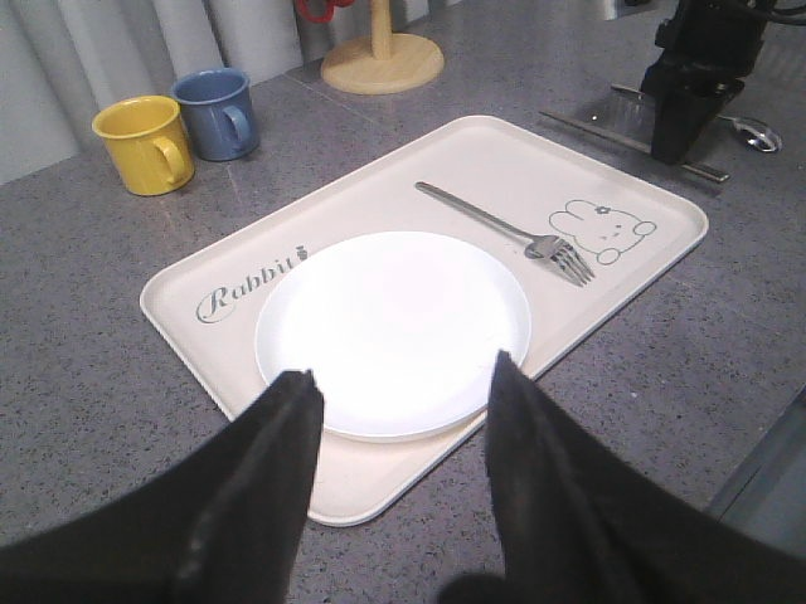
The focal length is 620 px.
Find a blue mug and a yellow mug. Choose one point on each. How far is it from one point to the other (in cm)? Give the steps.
Blue mug: at (214, 100), depth ~ 57.0 cm
Yellow mug: at (141, 131), depth ~ 58.4 cm
Gap in the image plane ~ 7.7 cm
Depth gap = 58.4 - 57.0 = 1.4 cm
Straight-line distance = sqrt(gap in the image plane**2 + depth gap**2) = sqrt(7.7**2 + 1.4**2) = 7.8 cm
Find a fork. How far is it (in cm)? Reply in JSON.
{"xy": [552, 248], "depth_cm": 47.7}
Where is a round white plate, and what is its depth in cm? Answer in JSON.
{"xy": [398, 320], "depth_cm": 43.1}
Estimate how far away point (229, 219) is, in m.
0.546
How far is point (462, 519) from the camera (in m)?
0.330
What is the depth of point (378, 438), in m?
0.355
